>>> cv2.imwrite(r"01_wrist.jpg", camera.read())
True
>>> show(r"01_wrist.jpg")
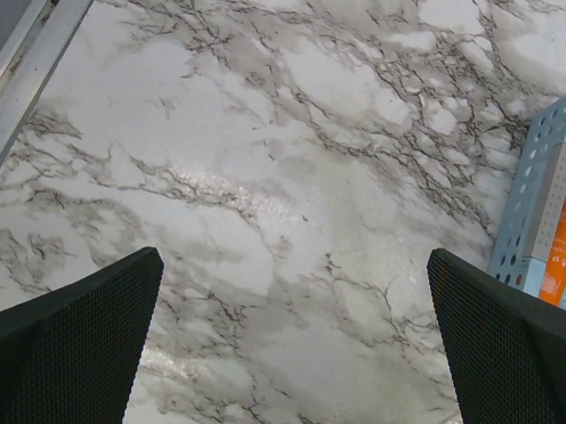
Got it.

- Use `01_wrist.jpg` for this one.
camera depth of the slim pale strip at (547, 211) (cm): 26.9
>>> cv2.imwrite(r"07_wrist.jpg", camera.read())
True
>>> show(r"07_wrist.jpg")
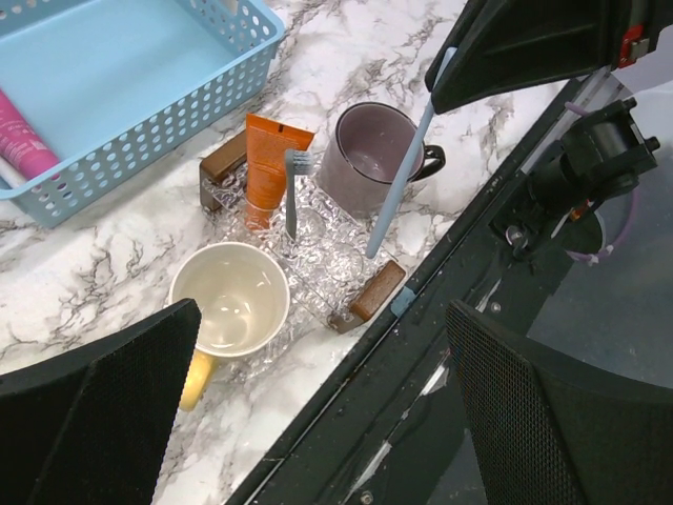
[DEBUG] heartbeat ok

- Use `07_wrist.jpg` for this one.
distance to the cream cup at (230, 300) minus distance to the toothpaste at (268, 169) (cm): 6.3
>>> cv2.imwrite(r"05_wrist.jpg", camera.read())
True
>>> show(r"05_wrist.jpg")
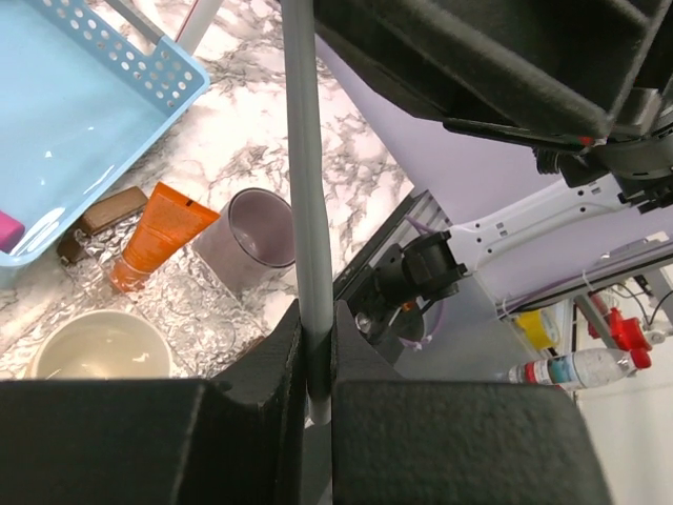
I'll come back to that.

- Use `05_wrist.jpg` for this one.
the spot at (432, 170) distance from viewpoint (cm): 83.7
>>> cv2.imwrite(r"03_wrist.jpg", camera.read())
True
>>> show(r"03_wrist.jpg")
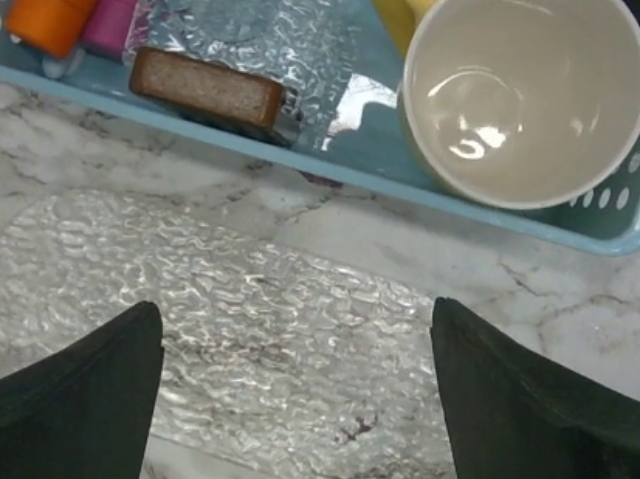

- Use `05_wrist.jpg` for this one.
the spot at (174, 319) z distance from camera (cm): 40.7
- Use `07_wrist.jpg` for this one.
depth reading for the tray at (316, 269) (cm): 41.8
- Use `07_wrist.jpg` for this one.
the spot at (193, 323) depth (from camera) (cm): 14.5
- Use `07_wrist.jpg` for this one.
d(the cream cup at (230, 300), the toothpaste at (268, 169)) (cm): 13.0
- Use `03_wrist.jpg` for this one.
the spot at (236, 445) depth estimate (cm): 32.2
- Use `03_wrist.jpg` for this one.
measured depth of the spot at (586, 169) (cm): 20.6
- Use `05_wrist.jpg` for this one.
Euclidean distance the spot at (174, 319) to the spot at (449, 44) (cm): 39.1
